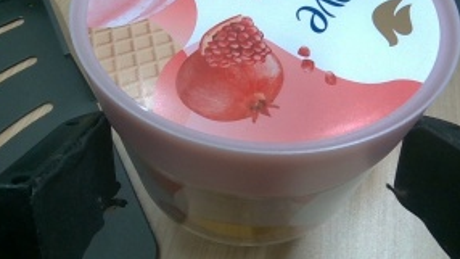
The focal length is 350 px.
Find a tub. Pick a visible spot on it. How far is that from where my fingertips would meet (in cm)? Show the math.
Where the fingertips would meet: at (253, 142), depth ~ 11.4 cm
Tub: at (261, 79), depth ~ 6.7 cm
Ahead = object depth - fingertip depth = 6.7 - 11.4 = -4.7 cm
Right of the fingertips ~ -0.2 cm
Down from the fingertips ~ -1.5 cm
Total distance = sqrt(ahead**2 + right**2 + down**2) = sqrt((-4.7)**2 + (-0.2)**2 + (-1.5)**2) = 4.9 cm
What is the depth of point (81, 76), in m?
0.205
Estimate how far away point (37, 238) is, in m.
0.062
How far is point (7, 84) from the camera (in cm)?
20.4
